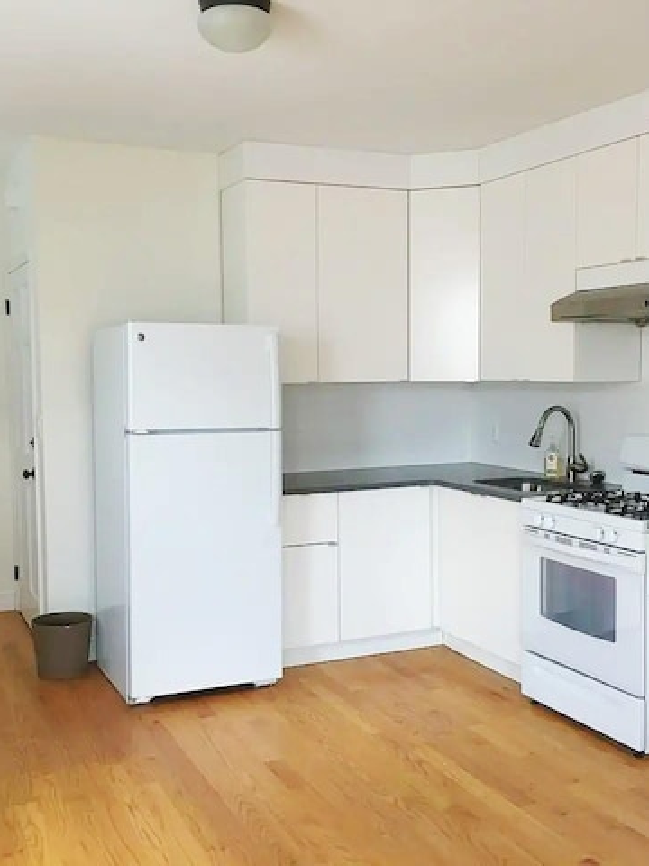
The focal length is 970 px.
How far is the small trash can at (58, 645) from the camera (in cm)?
449.6
